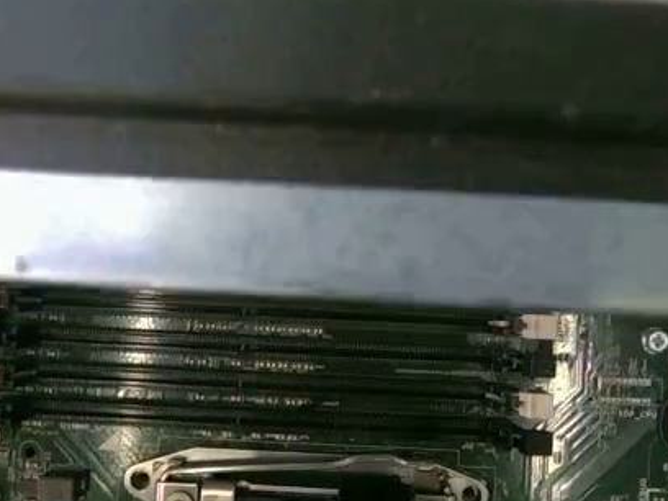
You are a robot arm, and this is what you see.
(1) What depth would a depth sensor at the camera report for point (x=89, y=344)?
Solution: 18.1 cm.
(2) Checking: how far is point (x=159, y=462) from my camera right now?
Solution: 18.0 cm.
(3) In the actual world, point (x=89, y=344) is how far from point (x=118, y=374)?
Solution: 1.2 cm.
